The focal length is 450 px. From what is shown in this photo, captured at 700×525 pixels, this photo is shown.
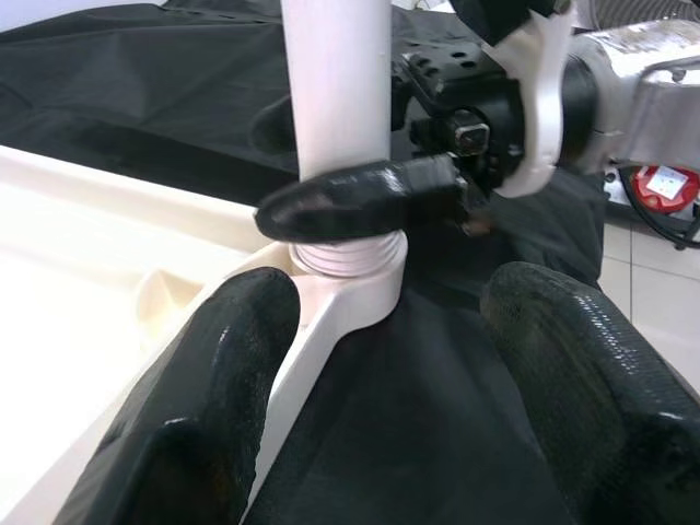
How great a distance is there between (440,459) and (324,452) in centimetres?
4.1

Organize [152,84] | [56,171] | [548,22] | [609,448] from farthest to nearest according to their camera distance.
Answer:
[152,84]
[56,171]
[548,22]
[609,448]

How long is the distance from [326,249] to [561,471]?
11.4 cm

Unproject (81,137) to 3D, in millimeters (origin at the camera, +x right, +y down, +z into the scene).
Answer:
(-182, -84, 291)

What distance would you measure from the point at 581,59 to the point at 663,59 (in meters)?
0.029

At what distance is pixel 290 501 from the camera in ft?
0.479

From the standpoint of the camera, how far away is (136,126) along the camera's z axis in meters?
0.299

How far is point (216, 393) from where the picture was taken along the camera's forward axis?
0.060 m

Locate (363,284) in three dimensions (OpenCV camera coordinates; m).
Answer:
(0.004, 0.009, 0.177)

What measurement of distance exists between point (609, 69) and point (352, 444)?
16.6 centimetres

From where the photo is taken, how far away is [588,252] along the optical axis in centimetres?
23.1

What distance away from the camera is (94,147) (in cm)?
28.3

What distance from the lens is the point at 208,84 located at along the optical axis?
1.133 feet

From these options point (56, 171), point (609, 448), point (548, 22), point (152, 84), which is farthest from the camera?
point (152, 84)

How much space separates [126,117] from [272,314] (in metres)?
0.286

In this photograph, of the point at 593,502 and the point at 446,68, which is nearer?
the point at 593,502

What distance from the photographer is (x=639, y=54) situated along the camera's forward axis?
16.1 centimetres

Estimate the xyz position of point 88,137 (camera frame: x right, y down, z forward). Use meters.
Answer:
(-0.178, -0.085, 0.291)

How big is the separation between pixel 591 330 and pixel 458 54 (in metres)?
0.135

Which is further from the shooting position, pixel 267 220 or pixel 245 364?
pixel 267 220

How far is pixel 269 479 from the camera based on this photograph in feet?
0.496

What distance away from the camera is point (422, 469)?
149mm

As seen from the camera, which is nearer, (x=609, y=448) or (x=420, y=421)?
(x=609, y=448)
